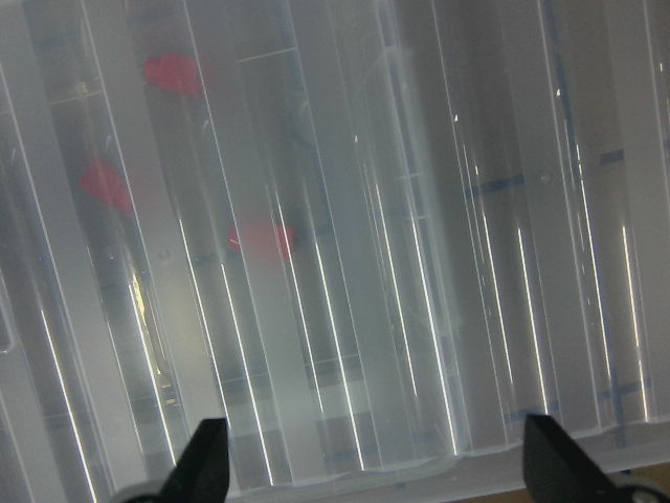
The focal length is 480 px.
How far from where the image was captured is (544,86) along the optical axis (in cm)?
46.9

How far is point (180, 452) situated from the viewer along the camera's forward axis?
358mm

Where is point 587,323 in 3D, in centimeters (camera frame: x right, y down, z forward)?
(25.4, 7.7, 49.8)

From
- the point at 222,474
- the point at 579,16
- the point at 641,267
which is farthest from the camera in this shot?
the point at 641,267

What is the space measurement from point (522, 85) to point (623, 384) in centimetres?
32.5

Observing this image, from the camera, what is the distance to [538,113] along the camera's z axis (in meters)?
0.472

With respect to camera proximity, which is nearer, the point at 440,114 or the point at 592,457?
the point at 440,114

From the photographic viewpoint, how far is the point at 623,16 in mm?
460

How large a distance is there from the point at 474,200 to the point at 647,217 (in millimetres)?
176

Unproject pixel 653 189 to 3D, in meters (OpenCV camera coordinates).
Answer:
(0.312, -0.059, 0.481)

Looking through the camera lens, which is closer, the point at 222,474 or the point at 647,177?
the point at 222,474

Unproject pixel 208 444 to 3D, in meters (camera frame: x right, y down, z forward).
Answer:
(-0.035, 0.052, 0.127)

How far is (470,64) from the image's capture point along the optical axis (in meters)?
0.466

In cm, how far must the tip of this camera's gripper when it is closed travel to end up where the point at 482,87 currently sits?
39.7

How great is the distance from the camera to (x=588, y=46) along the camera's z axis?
0.464 m

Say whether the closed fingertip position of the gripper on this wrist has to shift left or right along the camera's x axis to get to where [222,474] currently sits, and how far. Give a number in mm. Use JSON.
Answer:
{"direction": "left", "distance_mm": 45}

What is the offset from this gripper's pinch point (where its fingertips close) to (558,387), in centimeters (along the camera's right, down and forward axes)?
(21.6, 8.5, 34.6)

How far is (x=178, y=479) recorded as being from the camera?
0.112 metres

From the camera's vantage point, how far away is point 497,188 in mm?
480

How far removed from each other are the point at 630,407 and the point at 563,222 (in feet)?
0.694

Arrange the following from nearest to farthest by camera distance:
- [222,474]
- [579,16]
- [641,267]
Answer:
[222,474], [579,16], [641,267]

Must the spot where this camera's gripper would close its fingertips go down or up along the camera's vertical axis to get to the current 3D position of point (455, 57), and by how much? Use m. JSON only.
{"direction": "up", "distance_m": 0.244}

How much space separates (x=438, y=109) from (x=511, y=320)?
225mm

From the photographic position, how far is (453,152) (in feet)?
1.562

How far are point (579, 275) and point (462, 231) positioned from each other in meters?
0.129

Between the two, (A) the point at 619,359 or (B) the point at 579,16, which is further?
(A) the point at 619,359

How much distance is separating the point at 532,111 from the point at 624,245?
0.165m
